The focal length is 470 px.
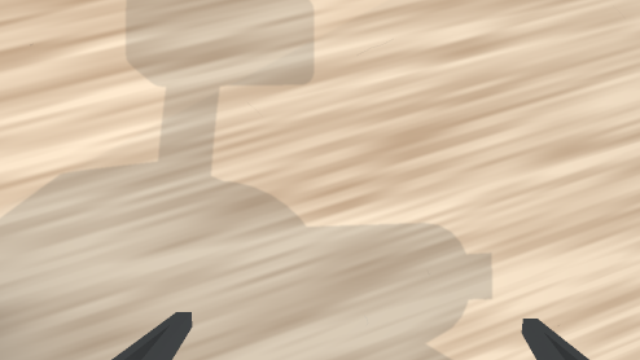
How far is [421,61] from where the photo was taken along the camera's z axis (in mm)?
189

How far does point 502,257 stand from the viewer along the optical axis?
0.19 meters

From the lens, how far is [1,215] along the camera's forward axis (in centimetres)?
17.5

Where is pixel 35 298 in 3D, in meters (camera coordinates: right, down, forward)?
(-0.099, 0.042, 0.176)

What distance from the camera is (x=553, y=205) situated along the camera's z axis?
19.4 cm

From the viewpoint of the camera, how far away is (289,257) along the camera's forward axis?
0.18 metres

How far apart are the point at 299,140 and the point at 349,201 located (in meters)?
0.03

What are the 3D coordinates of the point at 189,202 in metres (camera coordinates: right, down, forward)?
(-0.048, 0.008, 0.181)

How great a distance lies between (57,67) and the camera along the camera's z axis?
0.18 metres

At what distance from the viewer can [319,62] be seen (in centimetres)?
18.6

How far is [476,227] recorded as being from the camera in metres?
0.19

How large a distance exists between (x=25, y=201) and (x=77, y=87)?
4.4 centimetres

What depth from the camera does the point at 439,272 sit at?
0.620 feet

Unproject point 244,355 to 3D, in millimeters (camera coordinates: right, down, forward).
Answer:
(-28, 66, 182)
